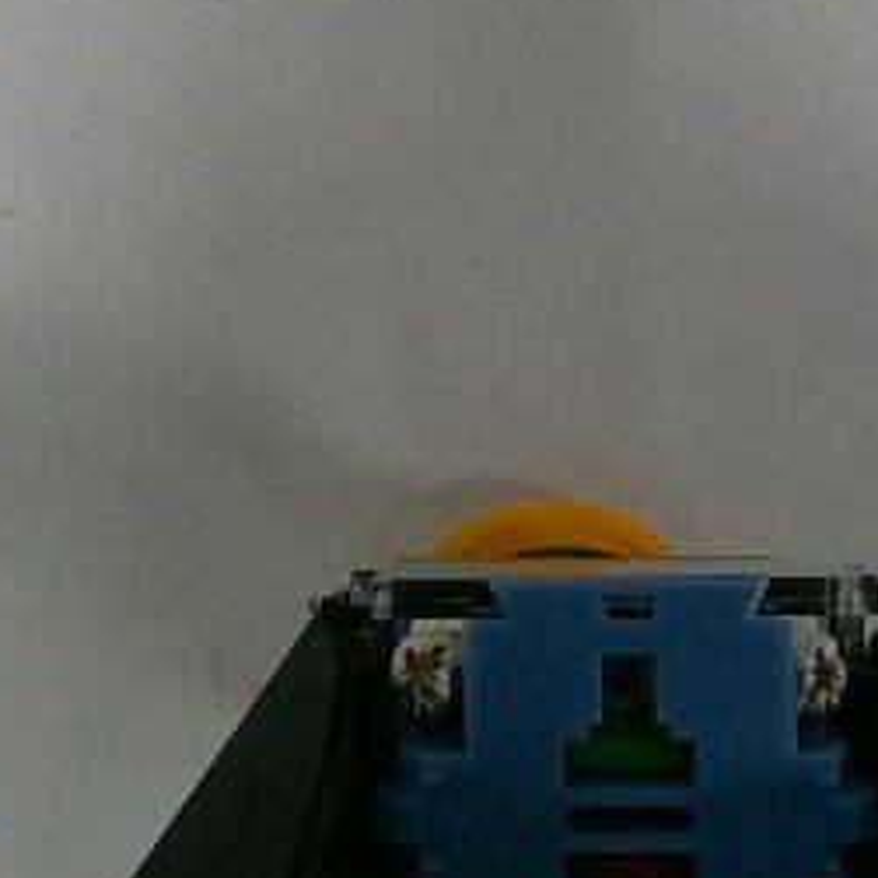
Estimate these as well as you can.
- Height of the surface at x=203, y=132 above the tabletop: 0.000 metres
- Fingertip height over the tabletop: 0.063 metres
